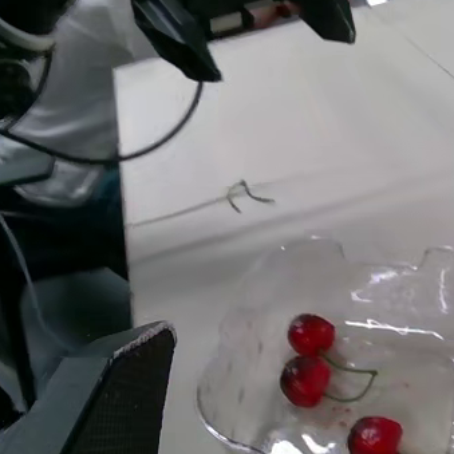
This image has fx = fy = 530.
If a grasp were aimed at the exact centre of this view, on which side of the red cherry at (306, 376) would the gripper close, left or right?
(A) right (B) left
Answer: B
Suppose a toy car drives from the red cherry at (306, 376) straight to the photo's right side. Does it have to cross the middle of the photo?
(A) no (B) yes
Answer: A
